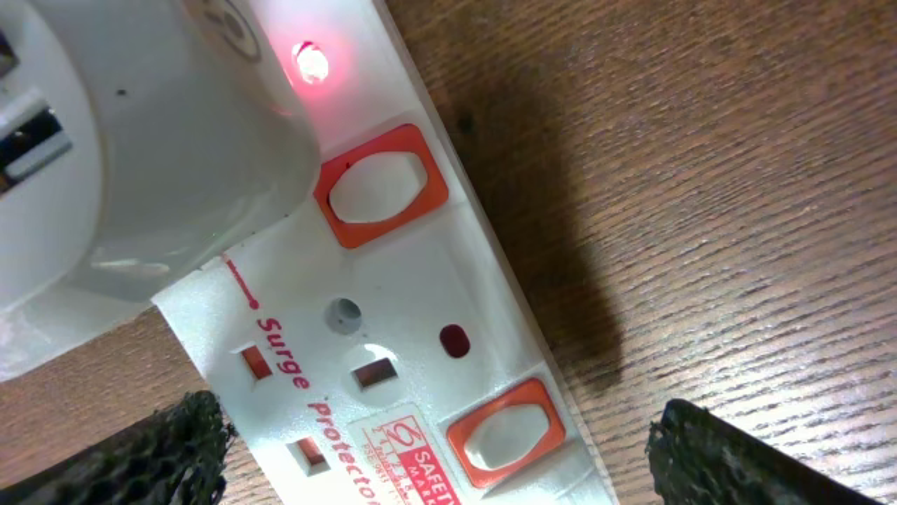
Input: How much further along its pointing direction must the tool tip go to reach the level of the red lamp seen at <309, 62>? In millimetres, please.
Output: 9 mm
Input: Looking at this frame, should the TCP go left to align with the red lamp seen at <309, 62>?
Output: Yep
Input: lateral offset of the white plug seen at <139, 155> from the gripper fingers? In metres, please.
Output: 0.032 m left
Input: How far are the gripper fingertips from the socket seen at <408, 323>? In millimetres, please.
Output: 25 mm
